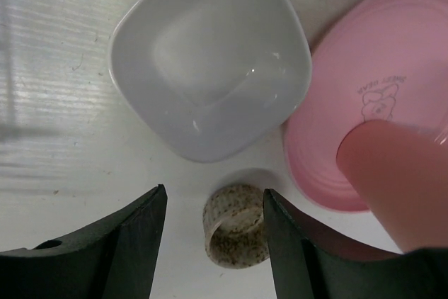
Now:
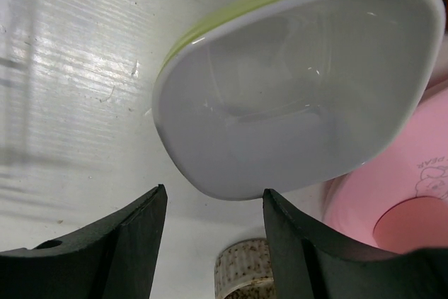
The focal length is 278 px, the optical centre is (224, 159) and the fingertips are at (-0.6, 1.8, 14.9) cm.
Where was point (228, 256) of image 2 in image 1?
[212, 202]
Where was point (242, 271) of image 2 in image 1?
[224, 209]
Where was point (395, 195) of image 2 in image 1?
[346, 122]
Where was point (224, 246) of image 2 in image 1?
[207, 196]
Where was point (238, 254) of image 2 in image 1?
[220, 198]
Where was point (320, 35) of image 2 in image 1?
out of view
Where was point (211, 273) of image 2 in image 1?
[200, 222]
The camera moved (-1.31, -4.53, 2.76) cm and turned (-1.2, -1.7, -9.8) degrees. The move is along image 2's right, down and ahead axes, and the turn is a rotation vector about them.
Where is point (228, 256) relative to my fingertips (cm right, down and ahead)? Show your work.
Same point in image 1: (212, 202)
Lens distortion: small
Without the rotation = (212, 202) rotated by (1.2, 1.7, 9.8) degrees = (214, 194)
Disparity in y = 194 - 256 = -62 px
Pixels from centre = 194 - 159 = 35 px
Depth = (focal length * move down - pixels from centre * move ahead) / disparity = (278 * (-4.53) - 35 * 2.76) / (-62) = (-1259.34 - 96.6) / (-62) = -1355.94 / (-62) = 21.9 cm
Right of the camera = (x - centre x) * depth / focal length = (228 - 224) * 21.9 / 278 = 0.3 cm
Down from the camera = (y - centre y) * depth / focal length = (256 - 159) * 21.9 / 278 = 7.6 cm
From the fingertips = (right, down, depth) - fingertips = (0.3, 7.6, 21.9) - (-0.6, 1.8, 14.9) = (0.9, 5.8, 7.0) cm
Would the fingertips close on that exact spot? no
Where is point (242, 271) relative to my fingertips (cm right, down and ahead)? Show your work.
Same point in image 1: (224, 209)
Lens distortion: small
Without the rotation = (224, 209) rotated by (1.2, 1.7, 9.8) degrees = (224, 203)
Disparity in y = 203 - 271 = -68 px
Pixels from centre = 203 - 159 = 44 px
Depth = (focal length * move down - pixels from centre * move ahead) / disparity = (278 * (-4.53) - 44 * 2.76) / (-68) = (-1259.34 - 121.44) / (-68) = -1380.78 / (-68) = 20.3 cm
Right of the camera = (x - centre x) * depth / focal length = (242 - 224) * 20.3 / 278 = 1.3 cm
Down from the camera = (y - centre y) * depth / focal length = (271 - 159) * 20.3 / 278 = 8.2 cm
From the fingertips = (right, down, depth) - fingertips = (1.3, 8.2, 20.3) - (-0.6, 1.8, 14.9) = (1.9, 6.4, 5.4) cm
Would the fingertips close on that exact spot? no
